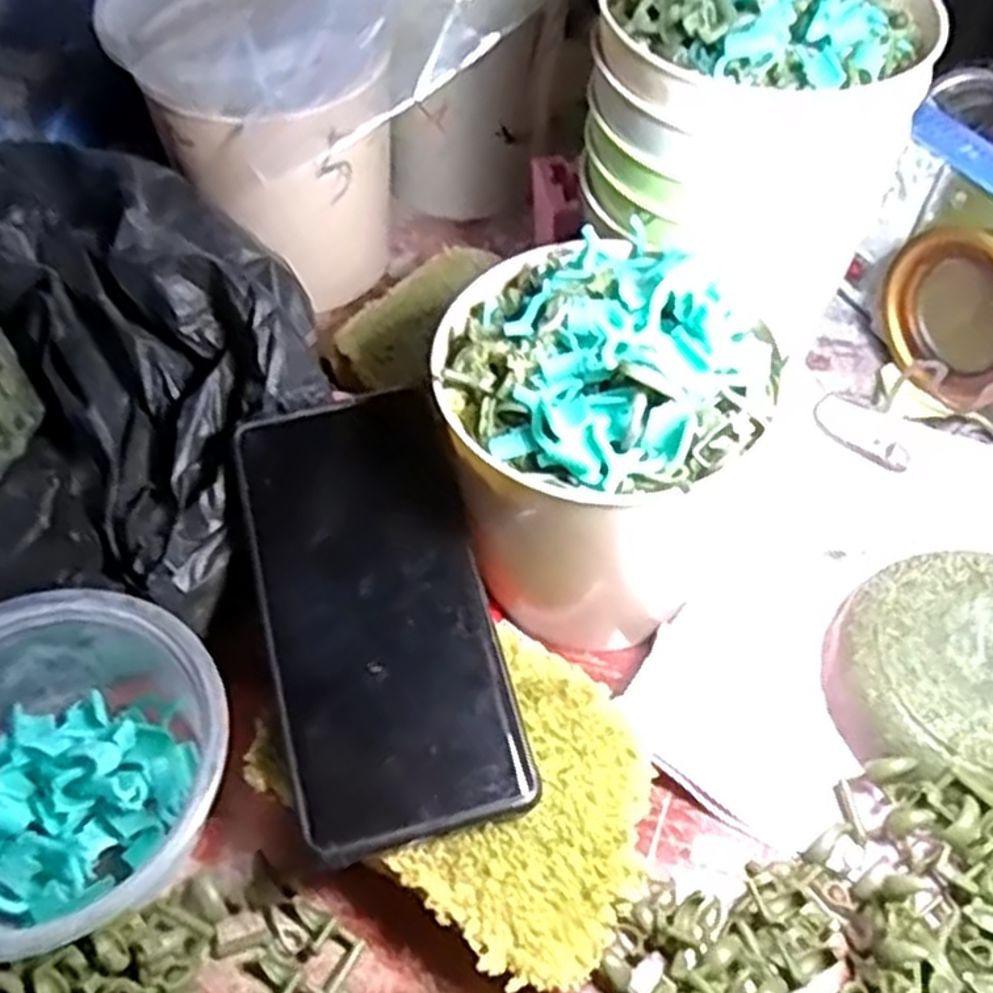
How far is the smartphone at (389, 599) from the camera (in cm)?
33.1
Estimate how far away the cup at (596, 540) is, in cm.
35.7
